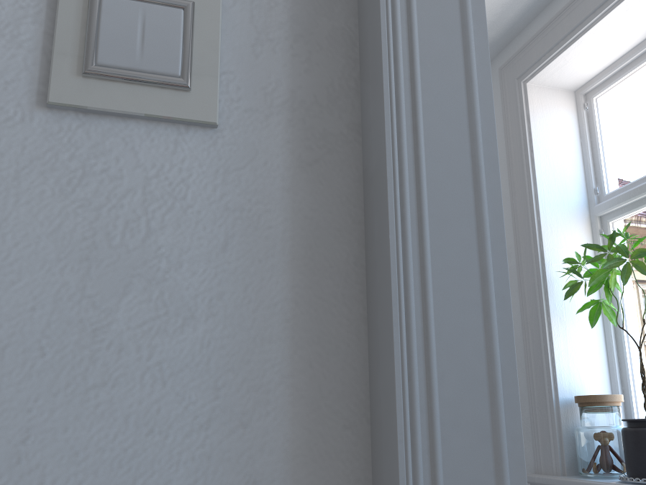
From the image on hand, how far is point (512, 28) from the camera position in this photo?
3.28 metres

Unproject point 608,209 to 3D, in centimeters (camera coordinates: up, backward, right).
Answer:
(16, -303, 136)

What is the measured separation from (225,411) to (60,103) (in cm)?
25

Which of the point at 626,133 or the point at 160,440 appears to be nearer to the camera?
the point at 160,440

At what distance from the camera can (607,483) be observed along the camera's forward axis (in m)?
2.41

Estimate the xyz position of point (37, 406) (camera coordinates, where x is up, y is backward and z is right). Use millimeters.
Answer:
(-107, -416, -186)

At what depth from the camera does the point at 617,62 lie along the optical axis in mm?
3049

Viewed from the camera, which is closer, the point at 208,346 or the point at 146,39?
the point at 208,346

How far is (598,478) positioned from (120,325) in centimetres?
264

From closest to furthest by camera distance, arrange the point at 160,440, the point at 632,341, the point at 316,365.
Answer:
the point at 160,440 → the point at 316,365 → the point at 632,341

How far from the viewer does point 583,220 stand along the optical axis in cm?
312

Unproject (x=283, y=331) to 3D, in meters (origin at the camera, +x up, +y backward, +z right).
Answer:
(-0.07, -0.48, -0.03)

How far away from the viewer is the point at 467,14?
0.55 meters

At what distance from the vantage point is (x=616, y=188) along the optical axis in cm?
306

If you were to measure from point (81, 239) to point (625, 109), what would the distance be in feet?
10.2

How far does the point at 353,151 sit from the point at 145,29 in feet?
0.62

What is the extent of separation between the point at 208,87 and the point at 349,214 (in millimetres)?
150

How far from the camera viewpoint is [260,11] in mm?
547

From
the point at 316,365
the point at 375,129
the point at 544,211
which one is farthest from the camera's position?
the point at 544,211

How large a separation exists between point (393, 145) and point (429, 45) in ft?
0.34

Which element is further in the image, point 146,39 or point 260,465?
point 146,39

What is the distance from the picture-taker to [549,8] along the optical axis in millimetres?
3084

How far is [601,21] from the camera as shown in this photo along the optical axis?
2757mm
